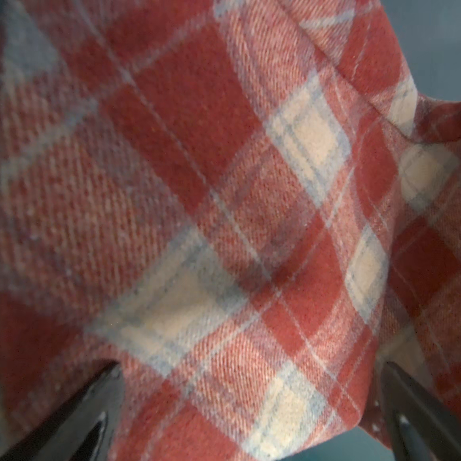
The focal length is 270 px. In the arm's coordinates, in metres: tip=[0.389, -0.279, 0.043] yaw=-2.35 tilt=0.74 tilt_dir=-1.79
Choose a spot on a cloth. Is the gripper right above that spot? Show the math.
Cloth: pixel (234, 218)
Spot straight below the gripper: (203, 346)
Gap right in the image ≈ 0.015 m
Gap up in the image ≈ 0.053 m
Image right, in the arm's axes = (cos(yaw), sin(yaw)) = (cos(-2.35), sin(-2.35)) = (-0.703, -0.711)
Image up, in the arm's axes = (-sin(yaw), cos(yaw)) = (0.711, -0.703)
Move = gap right × image right + gap up × image up = 0.015 × (-0.703, -0.711) + 0.053 × (0.711, -0.703) = (0.027, -0.048) m
New position = tip + move = (0.389, -0.279) + (0.027, -0.048) = (0.416, -0.327) m
Length of the move = √(0.027² + (-0.048)²) = 0.055 m
Lined up (within 0.02 m)? 0.055 ≥ 0.02, so no
